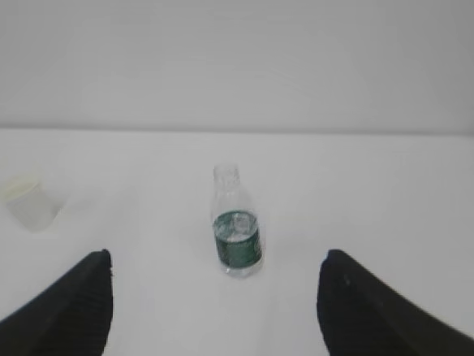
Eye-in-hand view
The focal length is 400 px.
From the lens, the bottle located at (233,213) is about 478 mm away.
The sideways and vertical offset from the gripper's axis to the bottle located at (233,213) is 31 mm to the right and 161 mm down.
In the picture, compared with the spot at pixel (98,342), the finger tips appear higher.
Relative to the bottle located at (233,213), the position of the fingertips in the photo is lower.
